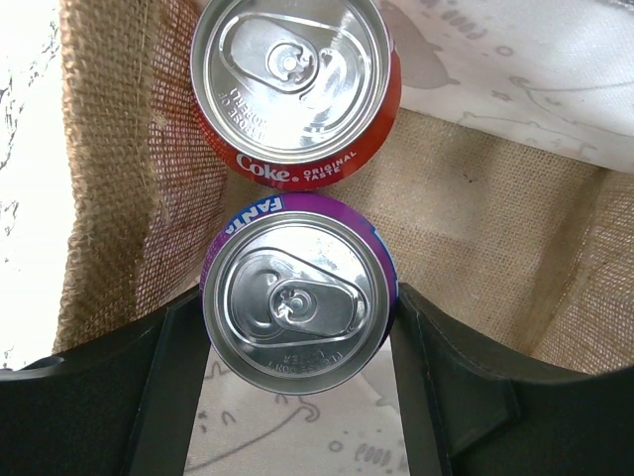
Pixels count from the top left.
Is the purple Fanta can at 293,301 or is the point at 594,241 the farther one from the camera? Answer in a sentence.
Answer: Between the point at 594,241 and the purple Fanta can at 293,301, the one that lies farther from the camera is the point at 594,241.
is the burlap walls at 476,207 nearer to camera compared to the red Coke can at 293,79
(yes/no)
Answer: no
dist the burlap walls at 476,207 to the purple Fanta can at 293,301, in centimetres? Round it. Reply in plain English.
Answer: Straight-line distance, the burlap walls at 476,207 to the purple Fanta can at 293,301: 15 cm.
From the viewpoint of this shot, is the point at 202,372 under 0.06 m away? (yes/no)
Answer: no
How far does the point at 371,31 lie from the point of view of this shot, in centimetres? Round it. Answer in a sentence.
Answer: Relative to the camera, the point at 371,31 sits at a depth of 10 cm.
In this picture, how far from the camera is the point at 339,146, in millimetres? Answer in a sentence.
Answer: Measured from the camera, the point at 339,146 is 108 mm away.
